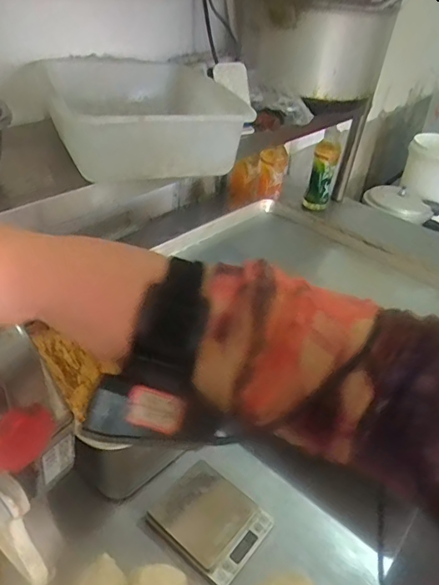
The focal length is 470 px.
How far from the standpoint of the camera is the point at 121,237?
1.152 m

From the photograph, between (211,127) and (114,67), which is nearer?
(211,127)

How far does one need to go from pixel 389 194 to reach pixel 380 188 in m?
0.057

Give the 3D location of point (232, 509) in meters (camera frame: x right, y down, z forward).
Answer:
(0.016, 0.272, 0.584)

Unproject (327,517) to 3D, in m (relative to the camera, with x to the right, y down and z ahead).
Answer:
(0.135, 0.280, 0.583)

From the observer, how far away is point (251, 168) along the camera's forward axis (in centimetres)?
116.3

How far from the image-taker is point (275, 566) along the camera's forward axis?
0.549m

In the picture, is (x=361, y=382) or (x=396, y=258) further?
(x=396, y=258)

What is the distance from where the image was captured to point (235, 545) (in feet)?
1.812

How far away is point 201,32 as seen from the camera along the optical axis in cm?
102.2

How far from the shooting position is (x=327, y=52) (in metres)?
0.937

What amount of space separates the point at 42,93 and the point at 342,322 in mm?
672

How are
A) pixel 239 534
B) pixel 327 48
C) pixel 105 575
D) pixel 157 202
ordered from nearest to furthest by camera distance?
pixel 105 575 → pixel 239 534 → pixel 327 48 → pixel 157 202

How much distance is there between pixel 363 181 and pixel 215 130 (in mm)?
1567

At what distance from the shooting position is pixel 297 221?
1.029 metres

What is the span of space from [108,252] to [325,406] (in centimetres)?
14.4

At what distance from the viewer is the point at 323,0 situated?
2.867ft

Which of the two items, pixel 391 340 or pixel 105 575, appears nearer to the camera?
pixel 391 340

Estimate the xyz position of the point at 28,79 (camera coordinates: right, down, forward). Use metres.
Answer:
(-0.301, -0.337, 0.740)

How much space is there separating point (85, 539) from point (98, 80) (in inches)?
29.25

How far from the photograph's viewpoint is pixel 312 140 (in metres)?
1.403

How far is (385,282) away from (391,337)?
28.99 inches

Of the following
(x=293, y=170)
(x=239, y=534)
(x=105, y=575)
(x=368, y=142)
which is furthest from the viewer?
(x=368, y=142)
